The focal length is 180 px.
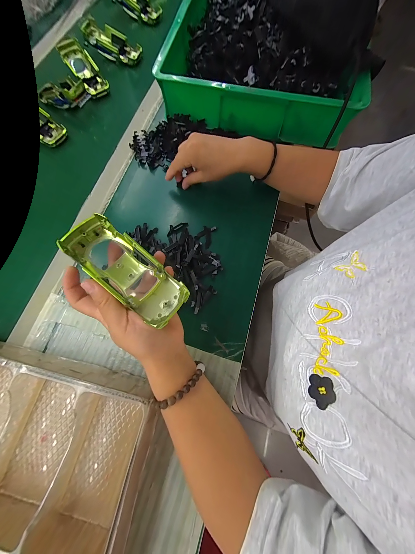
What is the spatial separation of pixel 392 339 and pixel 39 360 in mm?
374

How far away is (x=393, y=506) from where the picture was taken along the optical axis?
11.5 cm

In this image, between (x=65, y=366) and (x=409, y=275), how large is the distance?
378mm

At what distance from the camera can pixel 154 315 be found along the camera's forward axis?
18.9 centimetres

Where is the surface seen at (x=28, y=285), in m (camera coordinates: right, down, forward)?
(-0.489, 0.023, 0.496)

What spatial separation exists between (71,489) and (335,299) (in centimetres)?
37.5

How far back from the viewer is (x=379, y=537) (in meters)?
0.13

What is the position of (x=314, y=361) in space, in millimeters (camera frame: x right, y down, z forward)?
(116, 91, 194)

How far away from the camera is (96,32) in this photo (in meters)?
0.44

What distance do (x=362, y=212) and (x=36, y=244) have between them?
0.75m

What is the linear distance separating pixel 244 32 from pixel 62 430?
0.70 m

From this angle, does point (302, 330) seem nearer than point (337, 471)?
No

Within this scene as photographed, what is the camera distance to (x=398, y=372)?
13.8cm

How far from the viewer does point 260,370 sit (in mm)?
351

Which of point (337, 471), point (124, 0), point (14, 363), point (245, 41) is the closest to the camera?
point (337, 471)

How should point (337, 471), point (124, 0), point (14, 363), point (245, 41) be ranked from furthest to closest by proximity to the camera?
1. point (124, 0)
2. point (245, 41)
3. point (14, 363)
4. point (337, 471)

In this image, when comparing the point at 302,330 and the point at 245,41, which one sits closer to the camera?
the point at 302,330

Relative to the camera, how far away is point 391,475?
12.1 cm

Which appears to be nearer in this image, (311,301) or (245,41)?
(311,301)

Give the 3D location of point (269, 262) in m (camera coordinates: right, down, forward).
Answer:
(0.182, -0.044, 0.532)

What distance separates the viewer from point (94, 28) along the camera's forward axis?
0.43 metres

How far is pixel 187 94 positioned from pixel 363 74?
0.972ft

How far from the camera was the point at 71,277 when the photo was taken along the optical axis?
0.19 metres
